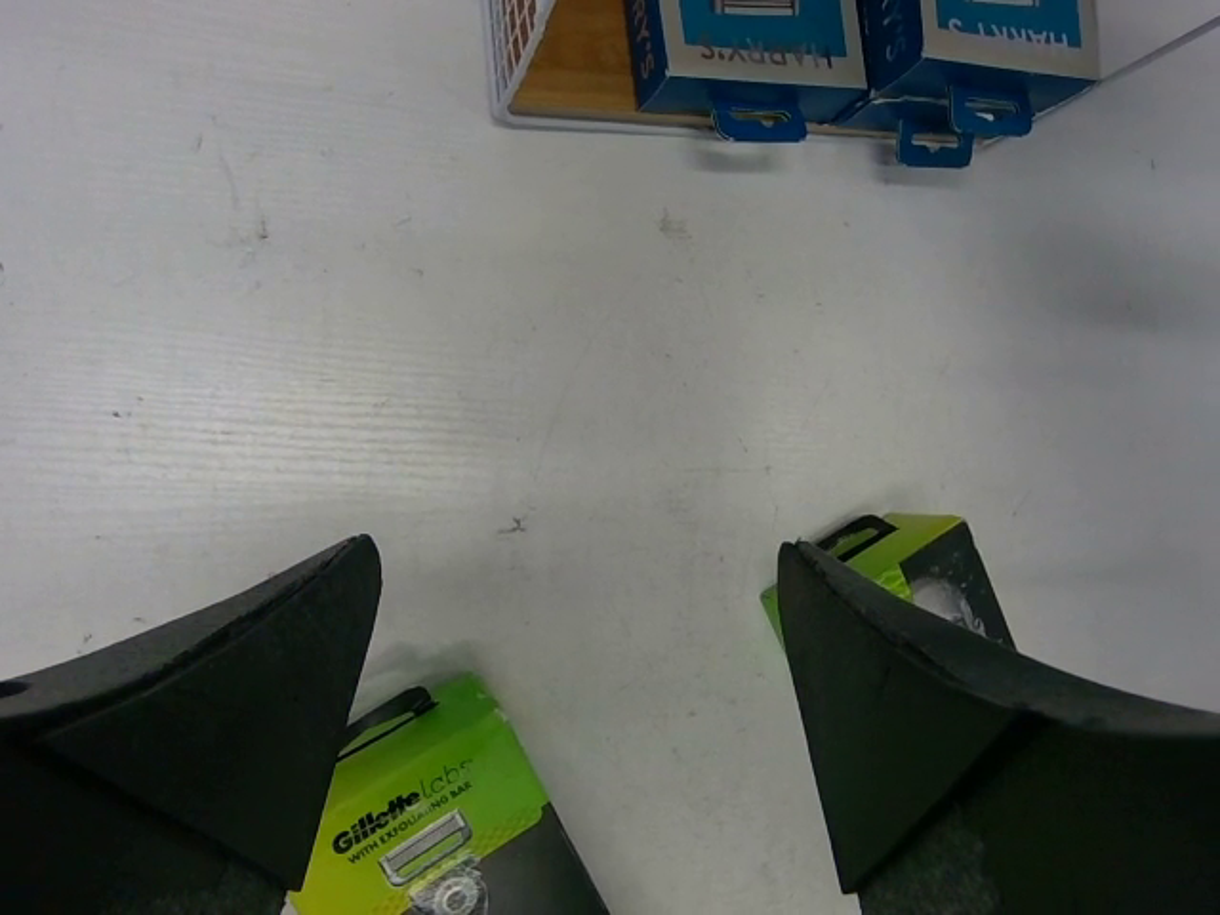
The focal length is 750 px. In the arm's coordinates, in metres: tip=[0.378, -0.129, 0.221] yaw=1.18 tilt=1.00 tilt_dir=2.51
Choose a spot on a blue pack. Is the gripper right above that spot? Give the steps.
Blue pack: pixel (759, 65)
Spot straight below the gripper: (446, 533)
Error right in the picture ≈ 0.130 m
Error up in the picture ≈ 0.216 m
Picture right, in the arm's axes = (cos(yaw), sin(yaw)) = (cos(1.18), sin(1.18)) = (0.381, 0.925)
Picture up, in the arm's axes = (-sin(yaw), cos(yaw)) = (-0.925, 0.381)
Move = error right × picture right + error up × picture up = 0.130 × (0.381, 0.925) + 0.216 × (-0.925, 0.381) = (-0.150, 0.203) m
Goal = tip + move = (0.378, -0.129) + (-0.150, 0.203) = (0.228, 0.074) m
Length of the move = √((-0.150)² + 0.203²) = 0.252 m
Lined up (within 0.02 m)? 0.252 ≥ 0.02, so no
